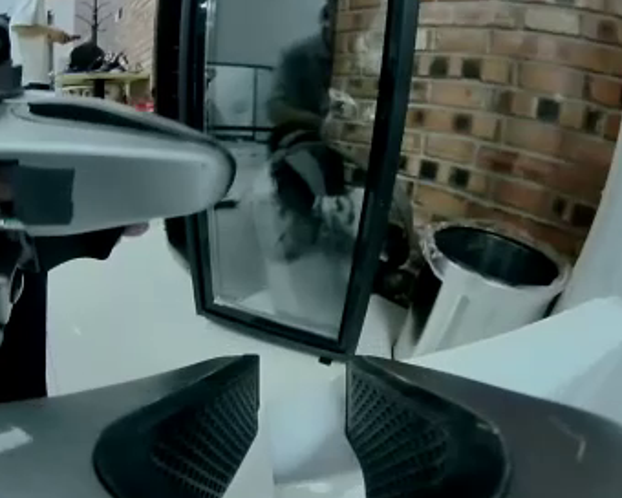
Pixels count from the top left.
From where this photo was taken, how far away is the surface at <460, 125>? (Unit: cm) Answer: The camera is 53.1 centimetres from the surface at <460, 125>.
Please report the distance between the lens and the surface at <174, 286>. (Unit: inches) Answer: Close to 30.4 inches.
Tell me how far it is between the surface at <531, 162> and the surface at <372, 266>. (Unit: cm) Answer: Around 39.7 centimetres.
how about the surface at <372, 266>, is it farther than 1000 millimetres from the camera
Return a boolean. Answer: False
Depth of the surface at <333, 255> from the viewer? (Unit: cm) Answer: The surface at <333, 255> sits about 49.4 centimetres away.
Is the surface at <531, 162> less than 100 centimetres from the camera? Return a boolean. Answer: True
